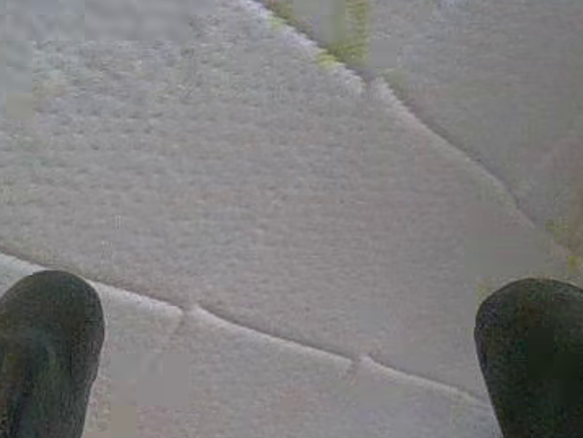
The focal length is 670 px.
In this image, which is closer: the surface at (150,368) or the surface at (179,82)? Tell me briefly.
Going with the surface at (179,82).
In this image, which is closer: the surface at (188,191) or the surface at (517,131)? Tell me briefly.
Going with the surface at (188,191).
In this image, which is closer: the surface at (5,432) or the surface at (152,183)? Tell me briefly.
Going with the surface at (5,432).
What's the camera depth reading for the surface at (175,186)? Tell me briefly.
It's 0.231 m away.
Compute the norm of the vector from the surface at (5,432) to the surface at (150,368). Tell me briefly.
Somewhere around 0.223 m.
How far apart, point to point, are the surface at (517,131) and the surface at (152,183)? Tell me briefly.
Roughly 0.165 m in a straight line.
